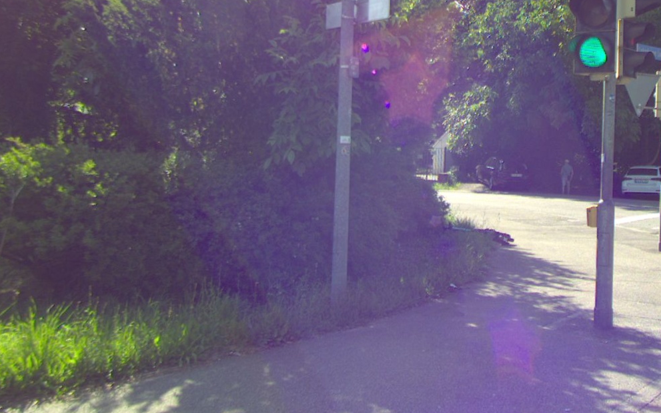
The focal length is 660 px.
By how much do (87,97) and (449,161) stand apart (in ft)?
95.2

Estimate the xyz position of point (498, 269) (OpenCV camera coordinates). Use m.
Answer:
(2.38, 0.85, 9.22)

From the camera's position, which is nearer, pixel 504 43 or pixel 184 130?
pixel 184 130

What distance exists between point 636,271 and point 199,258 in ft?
19.6

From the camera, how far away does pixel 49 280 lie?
287 inches

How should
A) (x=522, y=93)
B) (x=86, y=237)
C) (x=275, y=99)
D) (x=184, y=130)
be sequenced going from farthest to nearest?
(x=522, y=93) → (x=184, y=130) → (x=275, y=99) → (x=86, y=237)

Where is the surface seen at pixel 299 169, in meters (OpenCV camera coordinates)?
(-0.35, -0.43, 8.05)

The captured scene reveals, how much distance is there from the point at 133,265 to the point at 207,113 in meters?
3.42

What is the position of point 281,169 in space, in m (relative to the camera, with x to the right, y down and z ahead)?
(-0.57, -0.43, 7.94)

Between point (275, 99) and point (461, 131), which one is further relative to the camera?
point (461, 131)

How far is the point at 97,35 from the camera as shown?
8.47 metres

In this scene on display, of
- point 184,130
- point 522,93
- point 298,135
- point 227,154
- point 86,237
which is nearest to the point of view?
point 86,237

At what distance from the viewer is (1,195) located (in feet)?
21.1

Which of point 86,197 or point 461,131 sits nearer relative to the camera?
point 86,197

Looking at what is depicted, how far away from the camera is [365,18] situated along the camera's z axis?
654cm

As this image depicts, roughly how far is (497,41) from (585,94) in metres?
6.90

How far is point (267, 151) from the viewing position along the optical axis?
809 centimetres

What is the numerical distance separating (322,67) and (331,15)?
0.95m

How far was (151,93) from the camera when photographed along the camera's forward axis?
27.8 ft

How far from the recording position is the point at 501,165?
2857cm

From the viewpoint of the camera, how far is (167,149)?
9.28 m

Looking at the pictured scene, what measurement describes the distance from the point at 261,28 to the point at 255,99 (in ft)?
3.83

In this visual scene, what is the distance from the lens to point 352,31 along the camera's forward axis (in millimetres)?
6944
